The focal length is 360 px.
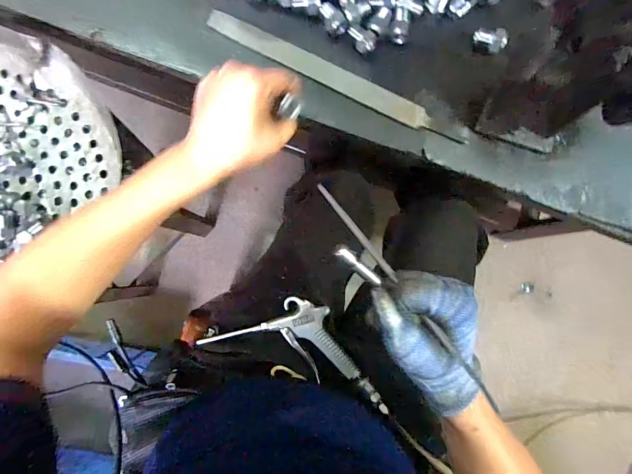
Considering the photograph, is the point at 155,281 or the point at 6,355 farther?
the point at 155,281

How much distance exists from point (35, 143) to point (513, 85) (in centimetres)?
54.8

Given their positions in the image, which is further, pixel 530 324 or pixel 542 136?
pixel 530 324

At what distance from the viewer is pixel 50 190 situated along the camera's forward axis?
0.420 metres

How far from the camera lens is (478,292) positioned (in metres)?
1.028

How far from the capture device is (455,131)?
38.7 centimetres

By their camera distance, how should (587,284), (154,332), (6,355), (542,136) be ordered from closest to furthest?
(6,355) < (542,136) < (154,332) < (587,284)

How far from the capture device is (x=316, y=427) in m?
0.411

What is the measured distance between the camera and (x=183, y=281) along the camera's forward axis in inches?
36.14

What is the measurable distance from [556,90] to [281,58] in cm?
27.8

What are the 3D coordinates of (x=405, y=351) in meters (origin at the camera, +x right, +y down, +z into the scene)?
(0.059, 0.076, 0.239)

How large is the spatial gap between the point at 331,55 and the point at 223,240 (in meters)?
0.663

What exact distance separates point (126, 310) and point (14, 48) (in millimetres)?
586

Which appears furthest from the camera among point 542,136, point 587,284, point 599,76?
point 587,284

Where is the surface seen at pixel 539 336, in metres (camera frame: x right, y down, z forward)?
(0.619, 0.276, 1.007)

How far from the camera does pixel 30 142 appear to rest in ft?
1.383

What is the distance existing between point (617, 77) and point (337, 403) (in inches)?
16.61

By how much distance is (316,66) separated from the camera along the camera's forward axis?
0.379 m

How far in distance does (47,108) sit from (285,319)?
1.257ft

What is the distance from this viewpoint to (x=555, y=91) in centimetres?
35.8

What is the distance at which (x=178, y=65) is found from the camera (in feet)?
1.267

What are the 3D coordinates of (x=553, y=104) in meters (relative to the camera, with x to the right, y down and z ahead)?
(0.238, -0.133, 0.365)

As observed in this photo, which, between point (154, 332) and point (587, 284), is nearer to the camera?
point (154, 332)
